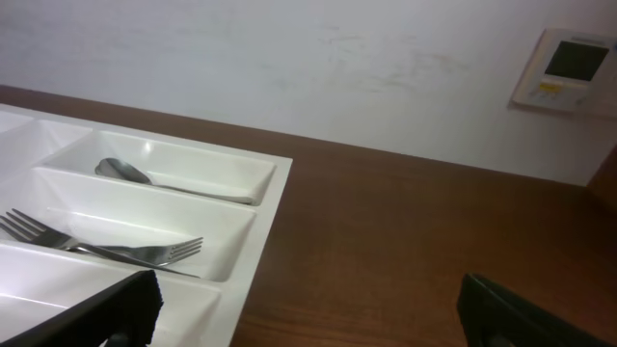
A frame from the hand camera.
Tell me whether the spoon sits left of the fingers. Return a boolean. True
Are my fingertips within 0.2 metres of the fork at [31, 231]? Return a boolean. False
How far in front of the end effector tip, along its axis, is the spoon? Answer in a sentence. The forward distance from the fingertips along the tool axis to the spoon is 0.288 metres.
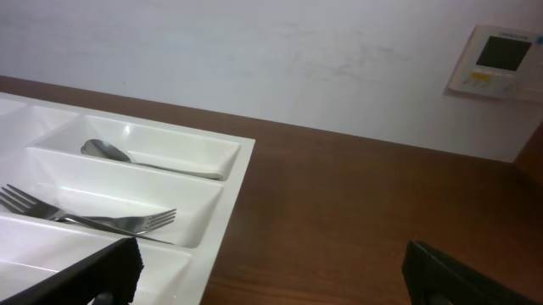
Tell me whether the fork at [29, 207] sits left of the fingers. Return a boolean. True
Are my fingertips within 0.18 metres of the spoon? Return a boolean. False
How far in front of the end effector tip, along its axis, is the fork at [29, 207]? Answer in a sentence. The forward distance from the fingertips along the tool axis to the fork at [29, 207] is 0.167 metres.
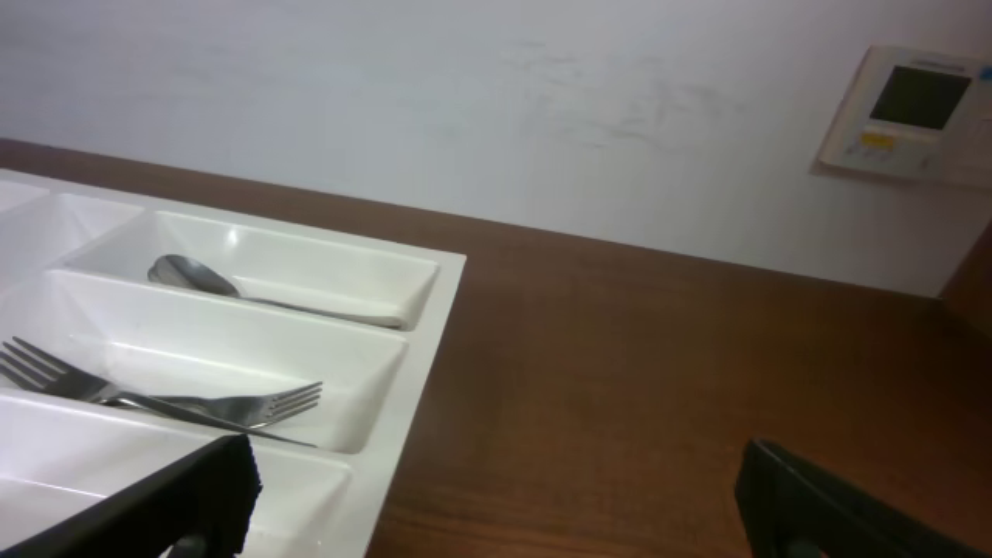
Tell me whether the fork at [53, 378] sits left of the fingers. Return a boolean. True
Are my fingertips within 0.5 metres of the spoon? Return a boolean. True
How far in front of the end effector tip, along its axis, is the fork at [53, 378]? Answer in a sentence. The forward distance from the fingertips along the tool axis to the fork at [53, 378] is 0.167 metres.
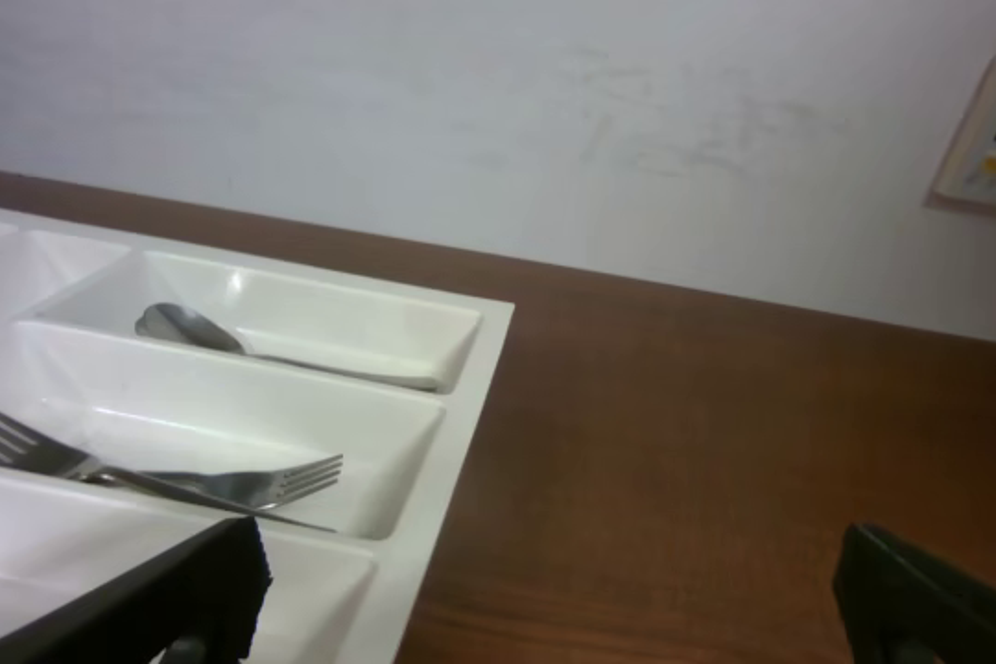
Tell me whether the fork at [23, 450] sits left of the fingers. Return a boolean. True
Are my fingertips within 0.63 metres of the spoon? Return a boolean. True
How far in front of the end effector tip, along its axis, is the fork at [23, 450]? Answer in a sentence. The forward distance from the fingertips along the tool axis to the fork at [23, 450] is 0.169 metres.
